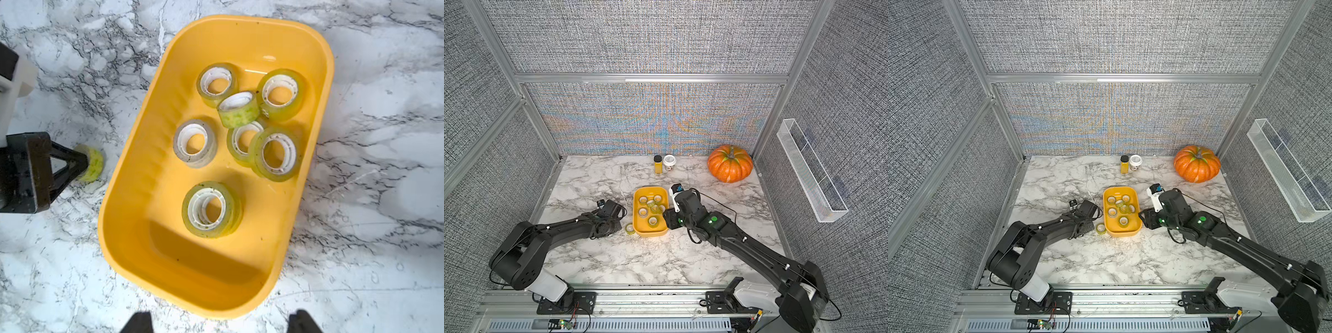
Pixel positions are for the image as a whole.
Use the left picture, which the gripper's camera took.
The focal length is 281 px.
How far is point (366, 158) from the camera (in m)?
0.270
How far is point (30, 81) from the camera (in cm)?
27.9
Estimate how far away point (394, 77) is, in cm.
28.6
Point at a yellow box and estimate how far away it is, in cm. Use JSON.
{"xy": [132, 187], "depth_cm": 27.9}
